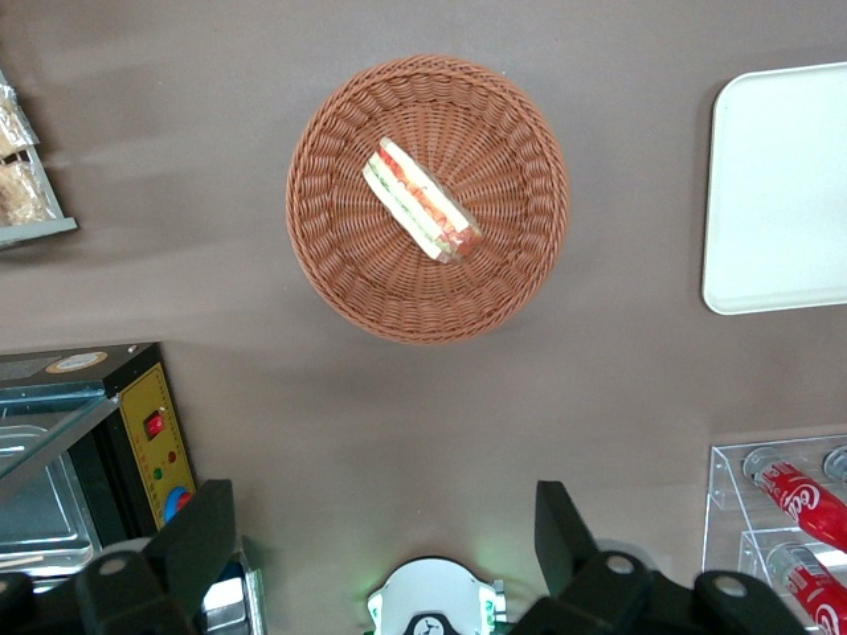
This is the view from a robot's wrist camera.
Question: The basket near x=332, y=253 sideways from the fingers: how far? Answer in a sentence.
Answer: The left/right displacement of the basket near x=332, y=253 relative to the tool tip is 0.092 m to the left.

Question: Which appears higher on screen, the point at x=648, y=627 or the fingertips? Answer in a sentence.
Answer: The fingertips are higher in the image.

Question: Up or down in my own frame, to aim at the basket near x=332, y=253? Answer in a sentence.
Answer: Per the wrist feed, pointing the jaws at the basket near x=332, y=253 needs a move up.

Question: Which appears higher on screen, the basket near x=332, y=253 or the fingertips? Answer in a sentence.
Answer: In the image, the basket near x=332, y=253 appears higher than the fingertips.

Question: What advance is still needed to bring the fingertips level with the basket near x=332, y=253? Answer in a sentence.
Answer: Depth-wise, along the approach, the basket near x=332, y=253 lies in front of the fingers by 0.436 m.

